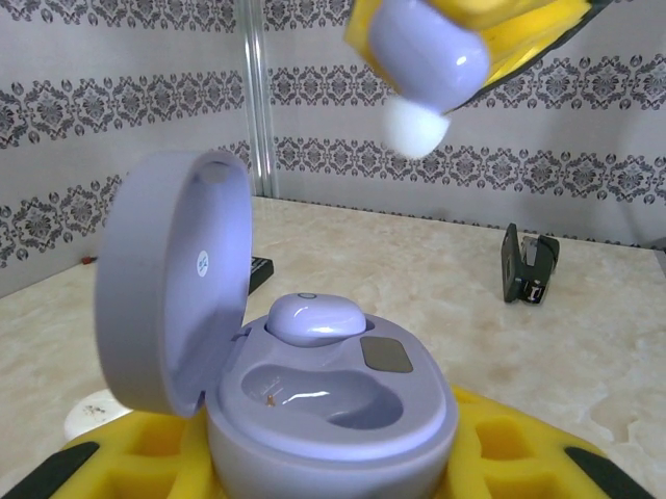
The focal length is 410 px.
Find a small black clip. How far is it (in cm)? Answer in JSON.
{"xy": [528, 262], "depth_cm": 47.4}
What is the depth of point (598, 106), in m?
0.581
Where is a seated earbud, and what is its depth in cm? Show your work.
Location: (306, 319)
Opposite edges: (267, 320), (365, 320)
Apparent size = 365 − 267 = 98 px
Real size ≈ 2.0 cm
Distance from the camera = focal length × real size ÷ apparent size = 410 × 2.0 ÷ 98 = 8.4 cm
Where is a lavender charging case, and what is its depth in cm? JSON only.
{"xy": [350, 418], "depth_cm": 6.3}
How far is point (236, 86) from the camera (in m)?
0.794
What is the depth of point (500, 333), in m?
0.393
